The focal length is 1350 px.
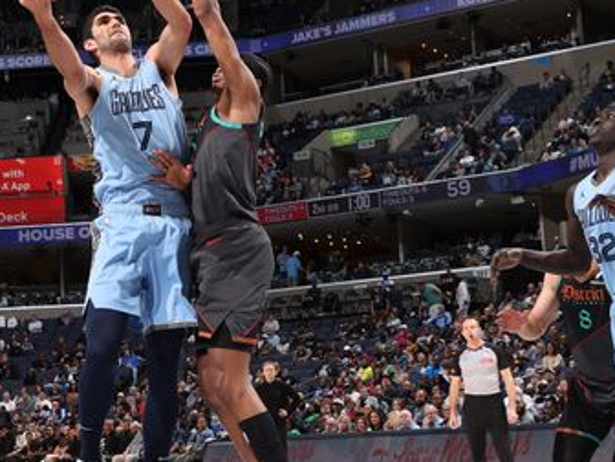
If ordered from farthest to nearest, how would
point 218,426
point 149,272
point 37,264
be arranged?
point 37,264, point 218,426, point 149,272

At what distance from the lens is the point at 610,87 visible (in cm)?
3726

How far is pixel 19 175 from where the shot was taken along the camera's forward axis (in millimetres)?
41737

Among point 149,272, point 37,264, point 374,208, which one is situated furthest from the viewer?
point 37,264

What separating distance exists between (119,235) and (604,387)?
9.62 ft

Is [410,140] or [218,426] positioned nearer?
[218,426]

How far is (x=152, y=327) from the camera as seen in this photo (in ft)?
20.4

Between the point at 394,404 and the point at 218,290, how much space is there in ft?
58.2

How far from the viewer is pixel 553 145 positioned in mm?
35437

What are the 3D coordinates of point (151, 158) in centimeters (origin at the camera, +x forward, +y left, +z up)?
(627, 73, 34)

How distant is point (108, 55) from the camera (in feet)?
20.8

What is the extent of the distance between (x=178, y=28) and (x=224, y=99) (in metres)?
0.40

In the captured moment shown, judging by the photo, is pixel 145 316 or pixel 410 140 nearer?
pixel 145 316

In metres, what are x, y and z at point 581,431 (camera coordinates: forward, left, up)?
(7.64, -1.48, -1.09)

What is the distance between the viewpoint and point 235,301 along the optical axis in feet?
20.7

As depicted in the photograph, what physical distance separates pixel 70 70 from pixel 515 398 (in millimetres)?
12043

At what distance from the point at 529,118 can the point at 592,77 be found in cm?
239

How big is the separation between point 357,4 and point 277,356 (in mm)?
15587

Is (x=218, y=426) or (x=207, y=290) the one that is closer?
(x=207, y=290)

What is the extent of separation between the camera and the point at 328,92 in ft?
146

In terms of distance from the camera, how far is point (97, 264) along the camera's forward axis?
624cm

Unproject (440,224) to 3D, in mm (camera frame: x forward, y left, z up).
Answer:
(42492, -4040, 206)

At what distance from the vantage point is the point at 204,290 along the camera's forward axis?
6.33 meters
